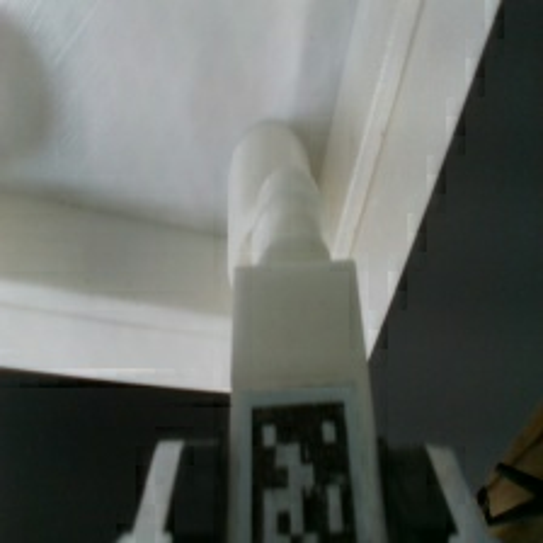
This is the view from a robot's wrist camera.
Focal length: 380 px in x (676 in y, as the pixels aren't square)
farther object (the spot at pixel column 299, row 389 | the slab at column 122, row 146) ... the slab at column 122, row 146
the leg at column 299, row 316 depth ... 0.080 m
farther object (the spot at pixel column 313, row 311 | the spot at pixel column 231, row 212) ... the spot at pixel column 231, row 212
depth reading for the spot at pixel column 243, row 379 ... 0.077 m
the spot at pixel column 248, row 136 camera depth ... 0.143 m
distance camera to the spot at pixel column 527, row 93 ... 0.152 m
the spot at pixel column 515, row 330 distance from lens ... 0.213 m
